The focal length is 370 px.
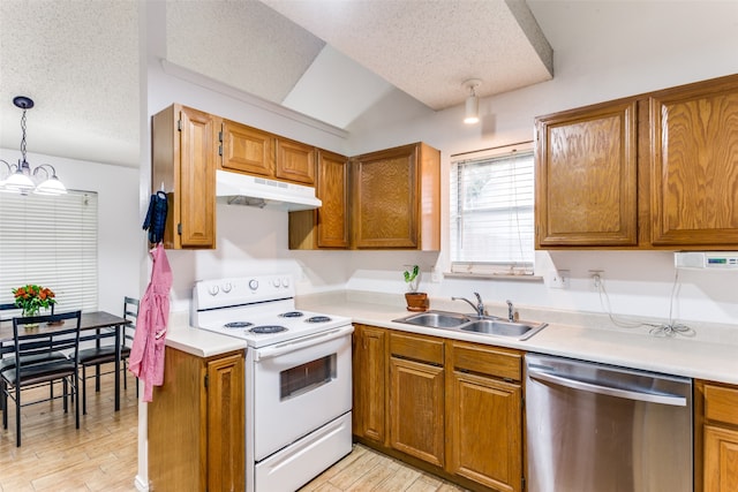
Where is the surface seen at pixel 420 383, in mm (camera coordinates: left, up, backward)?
(-317, -847, -2277)

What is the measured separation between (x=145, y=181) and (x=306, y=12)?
1300 mm

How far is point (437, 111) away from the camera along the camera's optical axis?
297 cm

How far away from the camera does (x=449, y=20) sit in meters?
1.85

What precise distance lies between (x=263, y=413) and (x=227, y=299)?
0.79 m

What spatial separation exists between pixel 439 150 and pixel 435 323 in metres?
1.36

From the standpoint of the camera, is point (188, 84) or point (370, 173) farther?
point (370, 173)

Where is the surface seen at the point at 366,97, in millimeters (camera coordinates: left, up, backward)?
(26, 1354, -3359)

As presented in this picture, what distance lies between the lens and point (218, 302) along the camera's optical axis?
7.72 ft

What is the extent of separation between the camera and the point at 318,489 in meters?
2.18

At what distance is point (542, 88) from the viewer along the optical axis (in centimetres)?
248

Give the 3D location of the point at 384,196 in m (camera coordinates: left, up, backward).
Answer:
(-0.12, 0.39, -2.91)

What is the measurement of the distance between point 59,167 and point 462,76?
4.85 meters

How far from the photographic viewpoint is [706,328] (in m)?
1.93

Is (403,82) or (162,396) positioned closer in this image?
(162,396)

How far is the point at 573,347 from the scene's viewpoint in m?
1.82

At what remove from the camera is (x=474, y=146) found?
278 cm

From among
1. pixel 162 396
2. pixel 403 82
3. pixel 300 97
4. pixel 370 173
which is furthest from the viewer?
pixel 300 97

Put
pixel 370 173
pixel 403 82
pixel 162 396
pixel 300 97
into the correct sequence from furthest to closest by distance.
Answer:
1. pixel 300 97
2. pixel 370 173
3. pixel 403 82
4. pixel 162 396

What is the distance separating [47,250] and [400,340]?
461cm

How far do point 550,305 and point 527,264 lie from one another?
0.31 metres

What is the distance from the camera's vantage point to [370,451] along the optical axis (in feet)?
8.50

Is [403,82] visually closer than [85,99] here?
Yes
